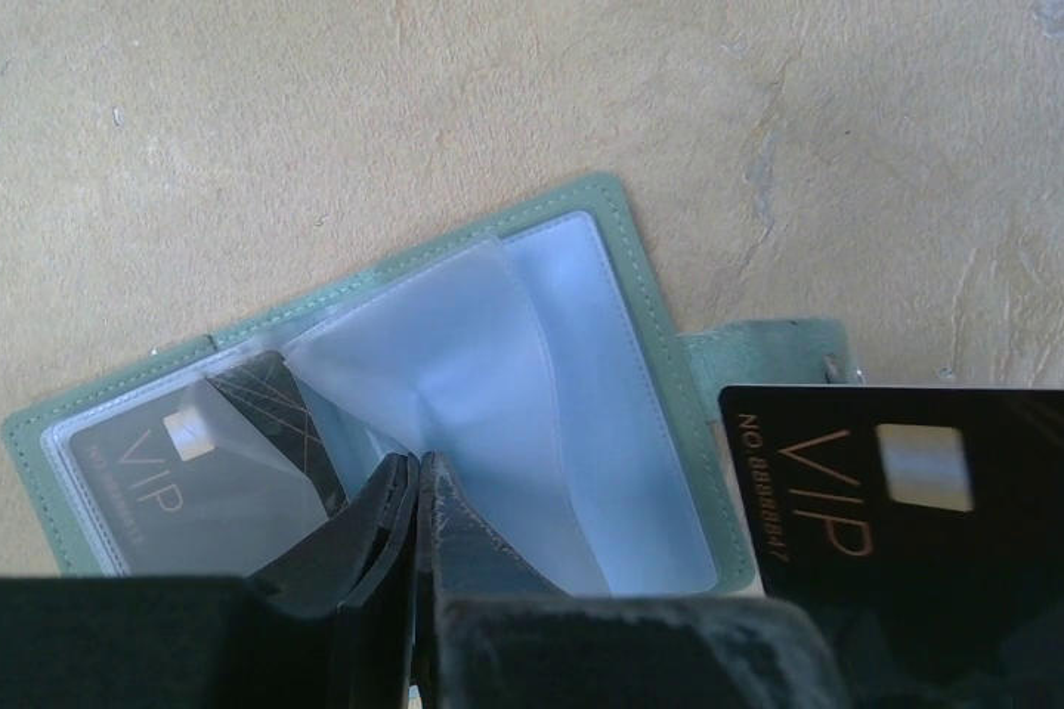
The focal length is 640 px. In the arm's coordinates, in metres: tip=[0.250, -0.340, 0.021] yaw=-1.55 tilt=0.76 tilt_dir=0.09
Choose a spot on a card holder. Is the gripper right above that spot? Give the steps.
Card holder: pixel (492, 353)
Where the gripper would land: (423, 460)
Offset right in the picture: about 0.017 m
Offset up in the picture: about 0.028 m
Picture right, in the arm's axes = (cos(yaw), sin(yaw)) = (cos(-1.55), sin(-1.55)) = (0.021, -1.000)
Picture up, in the arm's axes = (-sin(yaw), cos(yaw)) = (1.000, 0.021)
Move = offset right * picture right + offset up * picture up = 0.017 * (0.021, -1.000) + 0.028 * (1.000, 0.021) = (0.028, -0.016) m
New position = tip + move = (0.250, -0.340) + (0.028, -0.016) = (0.278, -0.356) m
Length of the move = sqrt(0.028^2 + (-0.016)^2) = 0.032 m
Lined up (within 0.02 m)? 0.032 >= 0.02, so no
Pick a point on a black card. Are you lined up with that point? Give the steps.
Black card: pixel (942, 576)
Where the gripper would land: (423, 460)
Offset right in the picture: about 0.074 m
Offset up in the picture: about 0.003 m
Picture right, in the arm's axes = (cos(yaw), sin(yaw)) = (cos(-1.55), sin(-1.55)) = (0.021, -1.000)
Picture up, in the arm's axes = (-sin(yaw), cos(yaw)) = (1.000, 0.021)
Move = offset right * picture right + offset up * picture up = 0.074 * (0.021, -1.000) + 0.003 * (1.000, 0.021) = (0.005, -0.074) m
New position = tip + move = (0.250, -0.340) + (0.005, -0.074) = (0.255, -0.414) m
Length of the move = sqrt(0.005^2 + (-0.074)^2) = 0.074 m
Lined up (within 0.02 m)? 0.074 >= 0.02, so no
